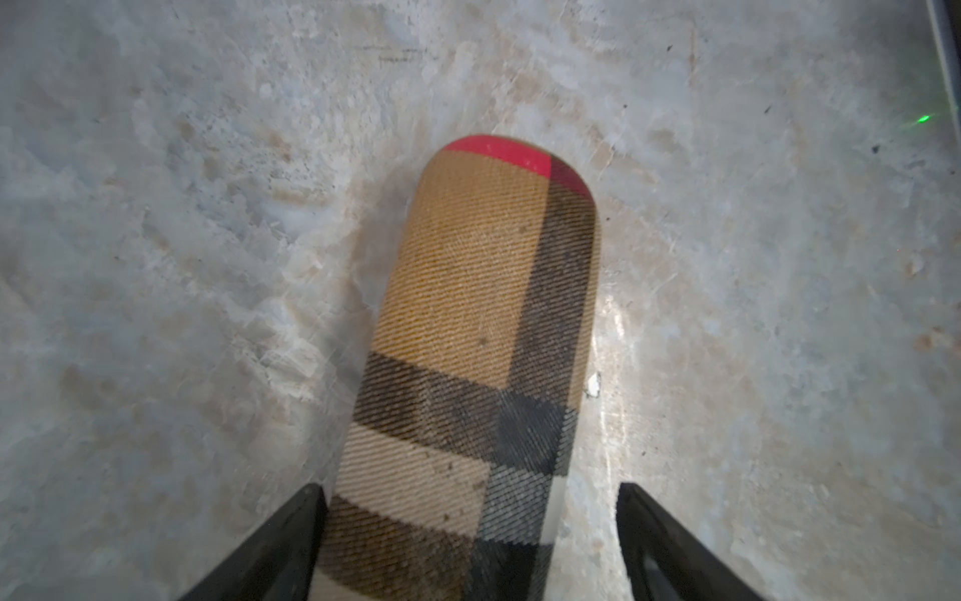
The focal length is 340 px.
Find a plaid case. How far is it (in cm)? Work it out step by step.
Pixel: (452, 479)
Edge pixels: (367, 359), (579, 405)
Apparent span = sqrt((579 - 367)^2 + (405 - 359)^2) = 217 px
True span: about 5.6 cm
Distance = focal length * true span / apparent span = 340 * 5.6 / 217 = 8.8 cm
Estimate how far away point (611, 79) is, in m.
0.141
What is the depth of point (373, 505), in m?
0.078
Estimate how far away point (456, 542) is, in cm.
7.8
